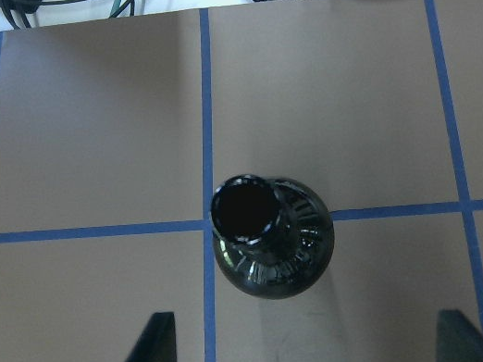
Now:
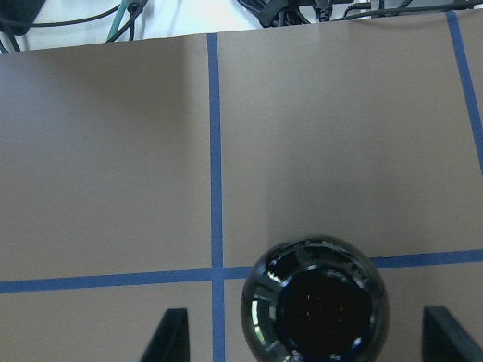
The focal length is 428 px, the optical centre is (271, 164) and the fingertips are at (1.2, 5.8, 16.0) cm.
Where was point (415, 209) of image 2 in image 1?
[386, 167]
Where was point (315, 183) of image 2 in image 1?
[296, 144]
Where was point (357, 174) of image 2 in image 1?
[334, 136]
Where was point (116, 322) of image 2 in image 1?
[120, 266]
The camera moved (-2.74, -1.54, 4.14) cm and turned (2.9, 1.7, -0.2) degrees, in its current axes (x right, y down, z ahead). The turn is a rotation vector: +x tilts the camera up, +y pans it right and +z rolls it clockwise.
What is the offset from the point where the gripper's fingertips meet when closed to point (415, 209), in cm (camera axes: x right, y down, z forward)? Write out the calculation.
Same point in image 1: (386, 167)
Lens distortion: small
Without the rotation = (386, 167) rotated by (-2.9, -1.7, 0.2) degrees = (373, 189)
Parallax in x = 373 - 415 = -42 px
Pixels from centre = 373 - 271 = 102 px
Depth = (focal length × move right - pixels from centre × move ahead) / parallax = (428 × (-2.74) - 102 × 4.14) / (-42) = (-1172.72 - 422.28) / (-42) = -1595 / (-42) = 38.0 cm
Right of the camera = (x - centre x) × depth / focal length = (415 - 271) × 38.0 / 428 = 12.8 cm
Down from the camera = (y - centre y) × depth / focal length = (209 - 164) × 38.0 / 428 = 4.0 cm
From the fingertips = (right, down, depth) - fingertips = (12.8, 4.0, 38.0) - (1.2, 5.8, 16.0) = (11.6, -1.8, 22.0) cm
Would closing now pinch that exact spot? no
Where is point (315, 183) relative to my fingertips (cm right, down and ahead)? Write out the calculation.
Same point in image 1: (296, 144)
Lens distortion: small
Without the rotation = (296, 144) rotated by (-2.9, -1.7, 0.2) degrees = (283, 166)
Parallax in x = 283 - 315 = -32 px
Pixels from centre = 283 - 271 = 12 px
Depth = (focal length × move right - pixels from centre × move ahead) / parallax = (428 × (-2.74) - 12 × 4.14) / (-32) = (-1172.72 - 49.68) / (-32) = -1222.4 / (-32) = 38.2 cm
Right of the camera = (x - centre x) × depth / focal length = (315 - 271) × 38.2 / 428 = 3.9 cm
Down from the camera = (y - centre y) × depth / focal length = (183 - 164) × 38.2 / 428 = 1.7 cm
From the fingertips = (right, down, depth) - fingertips = (3.9, 1.7, 38.2) - (1.2, 5.8, 16.0) = (2.7, -4.1, 22.2) cm
Would closing now pinch that exact spot? no
